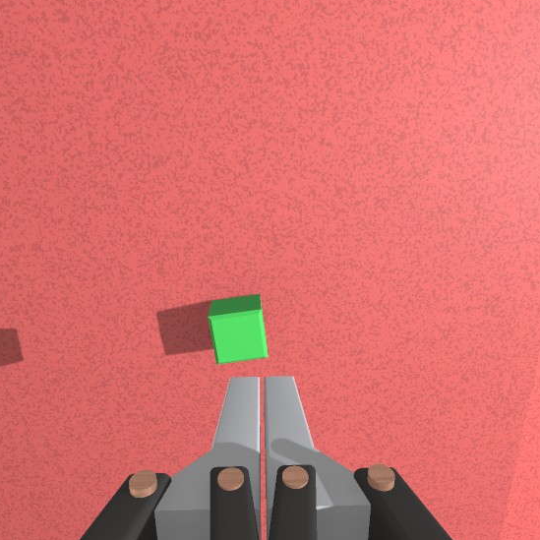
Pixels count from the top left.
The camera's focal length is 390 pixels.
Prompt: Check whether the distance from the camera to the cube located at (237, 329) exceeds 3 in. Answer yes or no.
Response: yes

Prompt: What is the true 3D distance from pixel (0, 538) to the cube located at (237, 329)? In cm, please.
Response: 20.3

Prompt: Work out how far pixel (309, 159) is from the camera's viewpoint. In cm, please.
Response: 18.5

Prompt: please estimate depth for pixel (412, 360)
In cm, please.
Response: 21.6

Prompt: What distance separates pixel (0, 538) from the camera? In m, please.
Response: 0.233

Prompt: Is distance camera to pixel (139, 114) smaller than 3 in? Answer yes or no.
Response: no

